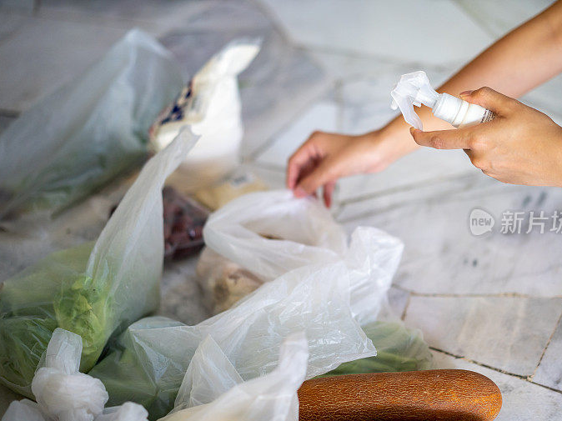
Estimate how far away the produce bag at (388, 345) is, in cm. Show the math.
Opposite edges: (327, 372), (430, 366)
Actual size ≈ 17.1 cm
Size in pixels = √((430 - 327)² + (372 - 366)²) = 103 px
Focal length ≈ 570 px
Depth = focal length × actual size / size in pixels = 570 × 17.1 / 103 = 94.6 cm
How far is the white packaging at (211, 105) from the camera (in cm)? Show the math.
Opposite edges: (226, 45), (199, 188)
Actual size ≈ 32.1 cm
Size in pixels = √((226 - 199)² + (188 - 45)²) = 146 px
Depth = focal length × actual size / size in pixels = 570 × 32.1 / 146 = 125.3 cm
